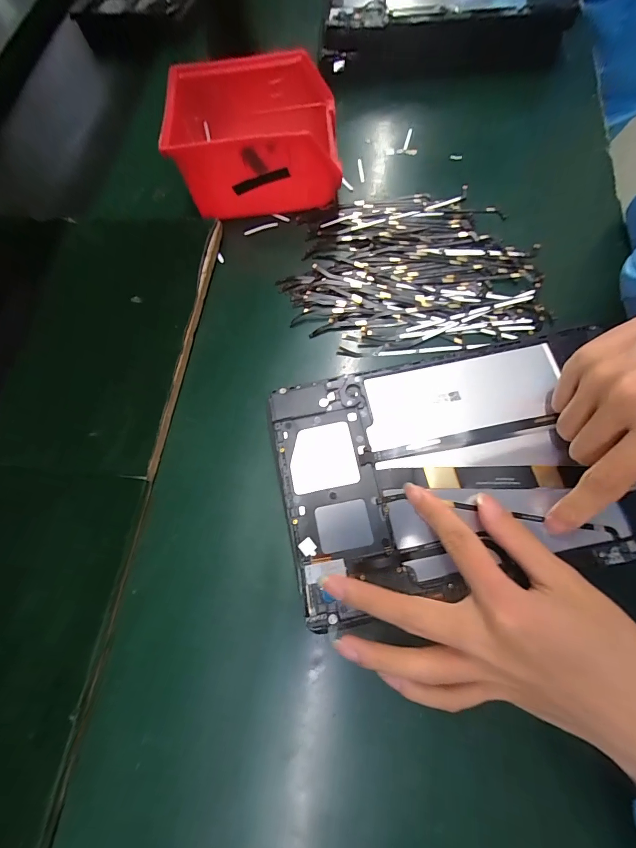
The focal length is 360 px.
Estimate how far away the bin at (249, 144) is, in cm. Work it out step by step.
Edge pixels: (159, 135), (336, 134)
Real size ≈ 15.6 cm
Size in the image = √((336 - 159)² + (135 - 134)²) = 177 px
Distance = focal length · real size / size in the image = 360 · 15.6 / 177 = 31.7 cm
